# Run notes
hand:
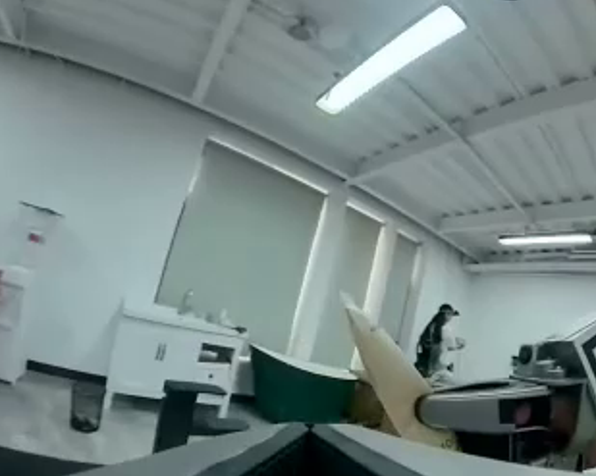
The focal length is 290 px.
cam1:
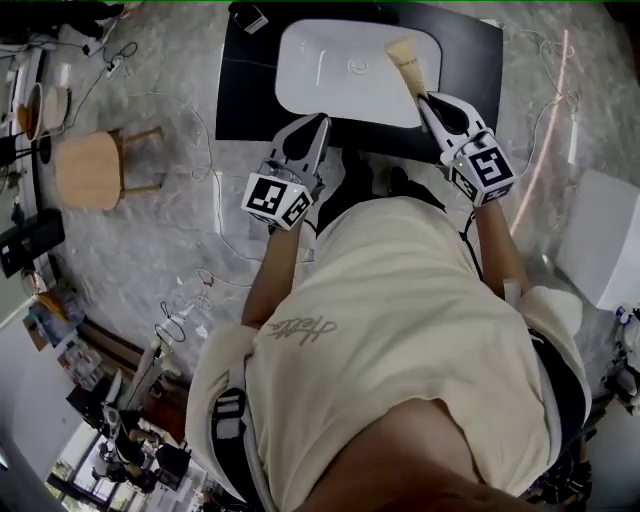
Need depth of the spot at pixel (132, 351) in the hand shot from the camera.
1.96 m
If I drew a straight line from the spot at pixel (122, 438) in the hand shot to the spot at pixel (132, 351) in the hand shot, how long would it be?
0.65 m
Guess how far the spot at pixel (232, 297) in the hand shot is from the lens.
3.07 m
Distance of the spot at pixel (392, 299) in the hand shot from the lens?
4.23 m
